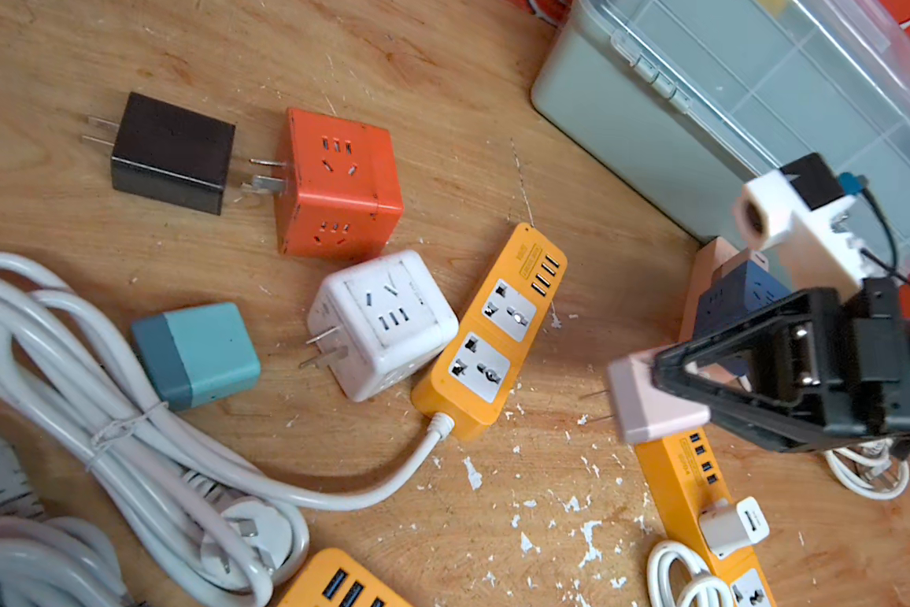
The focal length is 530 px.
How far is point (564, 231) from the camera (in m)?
0.466
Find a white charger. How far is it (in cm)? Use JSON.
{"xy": [382, 323], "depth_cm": 27.5}
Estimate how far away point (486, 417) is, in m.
0.317
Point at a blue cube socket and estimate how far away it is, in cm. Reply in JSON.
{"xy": [198, 352], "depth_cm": 25.2}
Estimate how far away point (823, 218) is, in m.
0.275
